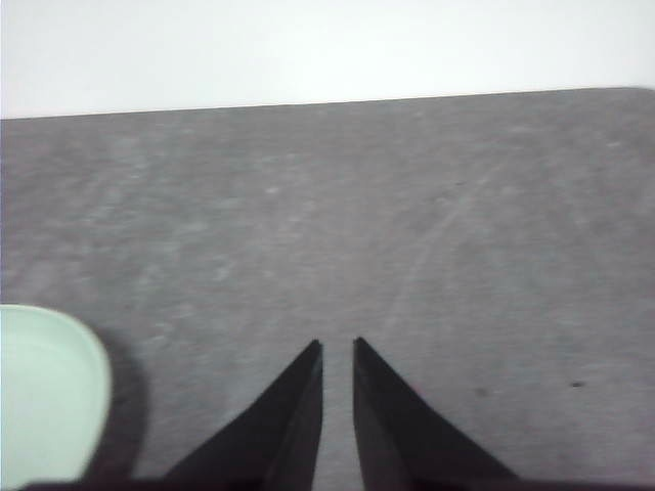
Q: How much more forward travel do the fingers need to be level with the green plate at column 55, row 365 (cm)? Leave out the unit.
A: 11.8
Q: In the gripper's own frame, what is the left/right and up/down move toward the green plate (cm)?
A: left by 16.1, down by 8.9
